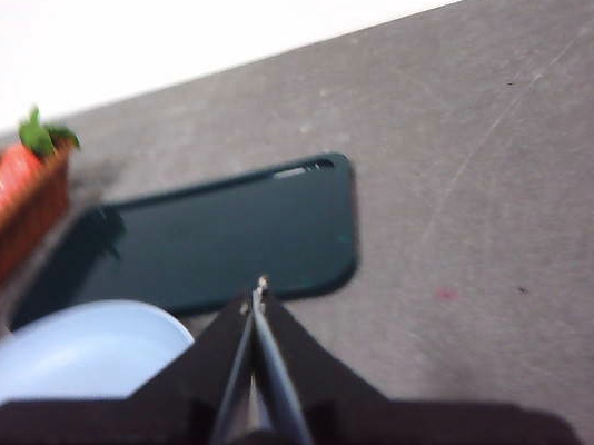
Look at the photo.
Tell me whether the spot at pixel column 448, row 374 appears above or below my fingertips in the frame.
below

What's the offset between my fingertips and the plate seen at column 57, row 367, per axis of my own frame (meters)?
0.13m to the left, 0.15m down, 0.17m forward

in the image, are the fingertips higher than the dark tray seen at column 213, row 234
no

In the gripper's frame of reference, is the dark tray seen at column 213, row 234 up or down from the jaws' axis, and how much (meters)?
0.09m down

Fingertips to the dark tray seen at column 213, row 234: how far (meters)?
0.28m

